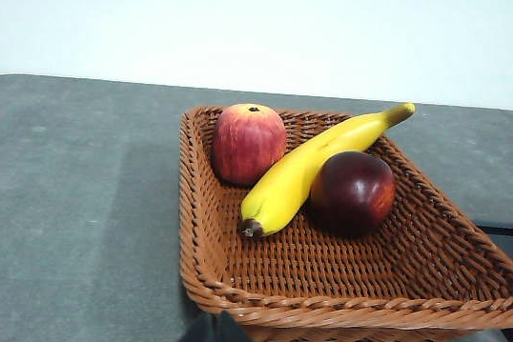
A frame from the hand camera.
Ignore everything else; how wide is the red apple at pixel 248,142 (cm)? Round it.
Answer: Around 7 cm across.
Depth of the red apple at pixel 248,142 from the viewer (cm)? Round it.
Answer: Looks like 38 cm.
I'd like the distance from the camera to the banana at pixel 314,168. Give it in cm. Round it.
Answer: Maybe 37 cm.
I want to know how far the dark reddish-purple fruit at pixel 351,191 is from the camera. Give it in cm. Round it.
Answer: It's roughly 33 cm from the lens.
